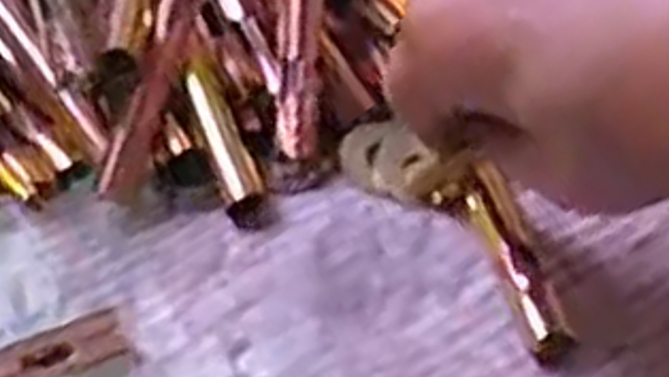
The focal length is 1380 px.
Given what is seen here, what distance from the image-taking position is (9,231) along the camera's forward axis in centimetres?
35.9

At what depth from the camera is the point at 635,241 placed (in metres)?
0.367

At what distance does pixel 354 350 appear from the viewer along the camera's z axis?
1.093 ft

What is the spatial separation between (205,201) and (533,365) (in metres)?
0.097

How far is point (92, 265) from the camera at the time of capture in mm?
355

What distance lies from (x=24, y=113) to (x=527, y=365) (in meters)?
0.154

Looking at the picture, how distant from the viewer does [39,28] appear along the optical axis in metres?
0.362

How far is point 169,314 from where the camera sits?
0.341 metres

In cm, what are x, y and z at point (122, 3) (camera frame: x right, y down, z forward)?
(-5.8, -5.1, 37.6)

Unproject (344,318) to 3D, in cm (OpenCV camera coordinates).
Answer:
(0.2, 3.2, 34.1)

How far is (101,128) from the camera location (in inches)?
14.70

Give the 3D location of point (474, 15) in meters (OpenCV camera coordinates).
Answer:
(0.027, -0.034, 0.276)

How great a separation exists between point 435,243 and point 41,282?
0.339 ft

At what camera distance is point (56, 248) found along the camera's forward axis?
1.171 feet

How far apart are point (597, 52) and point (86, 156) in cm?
16.2

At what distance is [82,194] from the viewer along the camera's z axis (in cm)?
37.2

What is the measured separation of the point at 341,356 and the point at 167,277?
52mm
